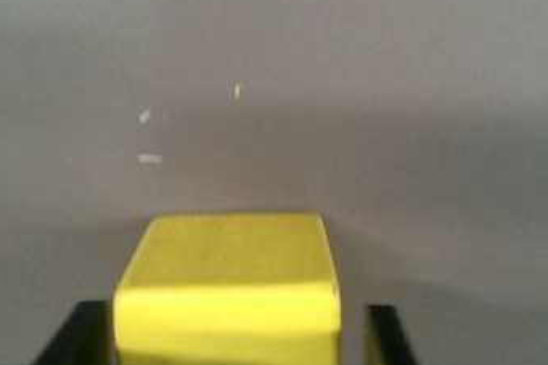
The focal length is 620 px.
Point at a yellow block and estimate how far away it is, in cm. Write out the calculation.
Location: (225, 299)
Opposite edges: (120, 353), (338, 346)
Span in pixels = sqrt((338 - 120)^2 + (353 - 346)^2) = 218 px
True span ≈ 4.8 cm
Distance = focal length * true span / span in pixels = 620 * 4.8 / 218 = 13.7 cm
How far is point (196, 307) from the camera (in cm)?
13.5
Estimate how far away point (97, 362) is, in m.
0.147
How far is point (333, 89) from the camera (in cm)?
17.5
